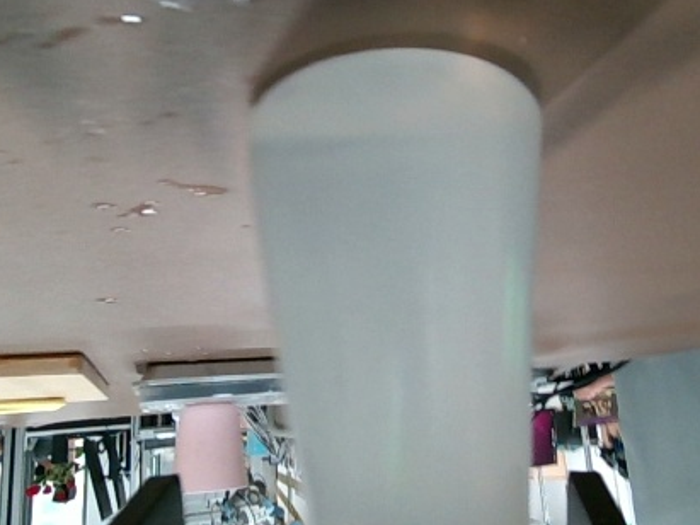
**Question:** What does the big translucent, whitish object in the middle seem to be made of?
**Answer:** It seems to be made of frosted plastic.

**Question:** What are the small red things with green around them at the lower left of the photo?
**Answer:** Red flowers

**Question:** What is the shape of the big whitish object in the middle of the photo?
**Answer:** A slightly tapered cylinder

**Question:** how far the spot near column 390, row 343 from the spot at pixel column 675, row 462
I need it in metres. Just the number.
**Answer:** 2.084

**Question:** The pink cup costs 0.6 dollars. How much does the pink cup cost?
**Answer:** The pink cup costs 0.6 dollars.

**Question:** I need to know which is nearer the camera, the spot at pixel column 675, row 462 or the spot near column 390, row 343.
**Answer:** spot near column 390, row 343

